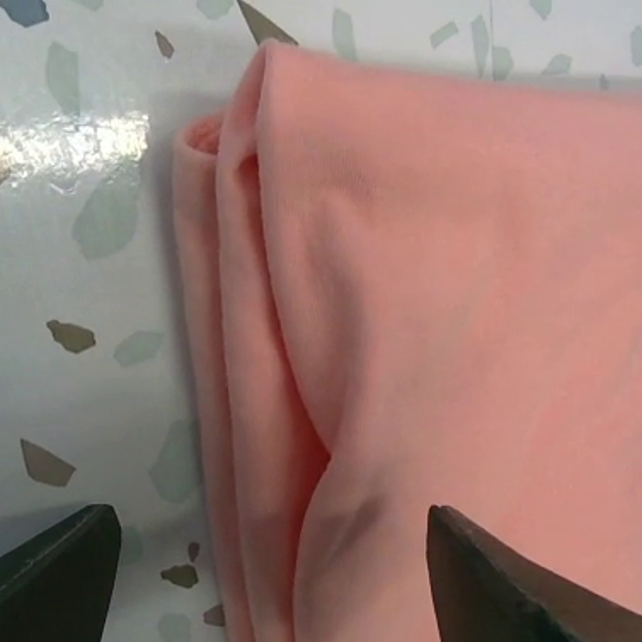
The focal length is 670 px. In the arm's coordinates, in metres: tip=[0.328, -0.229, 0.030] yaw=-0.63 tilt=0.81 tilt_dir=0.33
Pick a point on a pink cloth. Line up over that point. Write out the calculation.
Pink cloth: pixel (501, 302)
Going straight down, the gripper lands at: (261, 513)
Offset right in the picture ~ 0.061 m
Offset up in the picture ~ 0.047 m
Picture right, in the arm's axes = (cos(yaw), sin(yaw)) = (cos(-0.63), sin(-0.63)) = (0.808, -0.589)
Picture up, in the arm's axes = (-sin(yaw), cos(yaw)) = (0.589, 0.808)
Move = offset right * picture right + offset up * picture up = 0.061 * (0.808, -0.589) + 0.047 * (0.589, 0.808) = (0.077, 0.002) m
Target = tip + move = (0.328, -0.229) + (0.077, 0.002) = (0.405, -0.227) m
Distance to move = sqrt(0.077**2 + 0.002**2) = 0.077 m
Lined up to begin with (within 0.02 m)? 0.077 >= 0.02, so no
